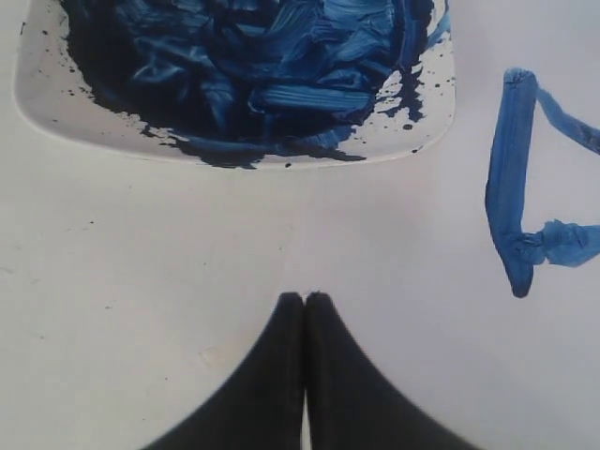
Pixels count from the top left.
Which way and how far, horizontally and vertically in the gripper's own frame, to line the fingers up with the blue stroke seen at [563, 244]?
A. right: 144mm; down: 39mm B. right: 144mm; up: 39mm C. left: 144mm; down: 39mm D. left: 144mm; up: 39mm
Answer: A.
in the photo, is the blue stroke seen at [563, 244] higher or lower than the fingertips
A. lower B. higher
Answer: B.
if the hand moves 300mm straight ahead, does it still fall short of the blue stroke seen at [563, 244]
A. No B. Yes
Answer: A.
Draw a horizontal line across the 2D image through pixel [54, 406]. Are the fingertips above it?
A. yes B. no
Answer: A.
